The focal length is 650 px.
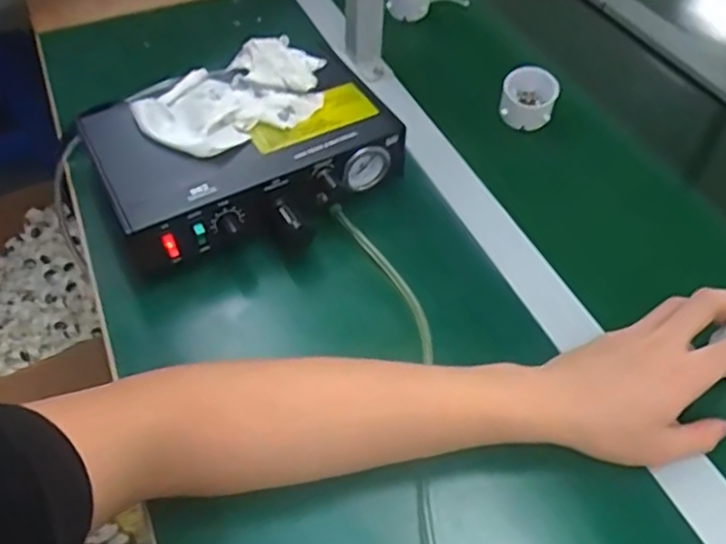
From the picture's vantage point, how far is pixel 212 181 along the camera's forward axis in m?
0.50

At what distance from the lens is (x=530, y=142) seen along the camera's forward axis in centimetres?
105.8

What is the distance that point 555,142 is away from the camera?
1087 mm

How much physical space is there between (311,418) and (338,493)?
57mm

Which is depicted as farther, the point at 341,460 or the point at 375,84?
the point at 375,84

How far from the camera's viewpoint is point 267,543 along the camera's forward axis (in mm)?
385

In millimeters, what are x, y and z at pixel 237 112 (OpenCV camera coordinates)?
(-103, -131, 532)

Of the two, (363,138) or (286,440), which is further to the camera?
(363,138)

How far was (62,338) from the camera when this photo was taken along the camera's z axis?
1.19 meters

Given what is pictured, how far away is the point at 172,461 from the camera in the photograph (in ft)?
1.19

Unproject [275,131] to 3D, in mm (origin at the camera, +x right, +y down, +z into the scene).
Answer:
(-74, -118, 543)

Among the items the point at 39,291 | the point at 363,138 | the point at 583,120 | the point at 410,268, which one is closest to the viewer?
the point at 363,138

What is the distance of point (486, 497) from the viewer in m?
0.39

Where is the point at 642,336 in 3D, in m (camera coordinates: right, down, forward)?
(0.182, 0.042, 0.421)

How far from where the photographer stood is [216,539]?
382mm

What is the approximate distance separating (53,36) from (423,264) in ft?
2.09

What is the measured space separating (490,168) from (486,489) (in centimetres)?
75.4

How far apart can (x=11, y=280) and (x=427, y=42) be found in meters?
0.98

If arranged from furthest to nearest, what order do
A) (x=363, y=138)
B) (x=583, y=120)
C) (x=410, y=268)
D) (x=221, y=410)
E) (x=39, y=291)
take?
1. (x=39, y=291)
2. (x=583, y=120)
3. (x=410, y=268)
4. (x=363, y=138)
5. (x=221, y=410)

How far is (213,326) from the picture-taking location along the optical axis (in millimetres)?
537

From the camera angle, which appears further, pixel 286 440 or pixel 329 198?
pixel 329 198

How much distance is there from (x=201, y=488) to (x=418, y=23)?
65.2cm

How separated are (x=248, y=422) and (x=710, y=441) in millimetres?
295
